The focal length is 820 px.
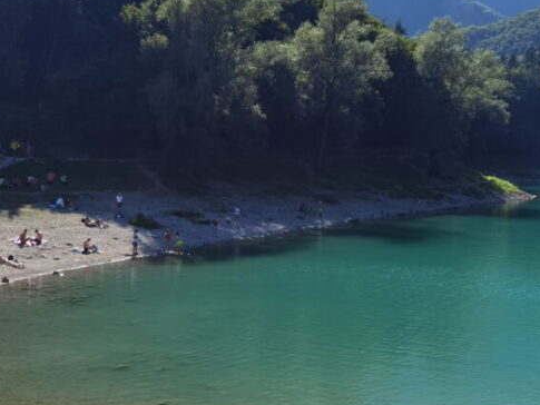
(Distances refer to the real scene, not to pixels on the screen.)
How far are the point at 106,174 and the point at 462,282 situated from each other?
3480 centimetres

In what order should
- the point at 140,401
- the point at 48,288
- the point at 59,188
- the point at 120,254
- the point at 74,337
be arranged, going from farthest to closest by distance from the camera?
the point at 59,188 → the point at 120,254 → the point at 48,288 → the point at 74,337 → the point at 140,401

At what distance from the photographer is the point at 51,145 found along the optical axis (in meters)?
78.8

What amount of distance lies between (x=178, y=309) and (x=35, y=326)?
7.33 m

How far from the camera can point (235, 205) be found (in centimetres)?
7345

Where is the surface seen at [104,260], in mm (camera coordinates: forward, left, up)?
(53597, 10901, -3824)

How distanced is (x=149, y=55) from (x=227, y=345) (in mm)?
50587

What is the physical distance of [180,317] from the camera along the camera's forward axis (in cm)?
3878

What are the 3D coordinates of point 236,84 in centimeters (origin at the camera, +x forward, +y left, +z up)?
(7556, 312, 1104)

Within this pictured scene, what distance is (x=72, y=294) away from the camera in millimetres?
43464

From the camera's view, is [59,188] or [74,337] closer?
[74,337]

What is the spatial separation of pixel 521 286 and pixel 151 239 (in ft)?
86.1

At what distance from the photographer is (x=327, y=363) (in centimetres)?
3169

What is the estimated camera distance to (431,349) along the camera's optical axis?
34.1 meters

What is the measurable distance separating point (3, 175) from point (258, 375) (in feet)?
138

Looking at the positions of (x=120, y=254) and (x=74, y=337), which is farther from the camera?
(x=120, y=254)

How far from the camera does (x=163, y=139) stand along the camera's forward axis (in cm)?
7685

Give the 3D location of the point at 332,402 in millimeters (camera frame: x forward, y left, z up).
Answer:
(26871, -2037, -6537)

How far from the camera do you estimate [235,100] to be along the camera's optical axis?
2979 inches

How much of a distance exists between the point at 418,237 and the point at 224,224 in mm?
16413

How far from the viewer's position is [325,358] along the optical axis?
32349 mm

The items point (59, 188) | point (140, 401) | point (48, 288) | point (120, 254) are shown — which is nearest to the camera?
point (140, 401)

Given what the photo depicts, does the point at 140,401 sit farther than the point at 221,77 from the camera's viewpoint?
No
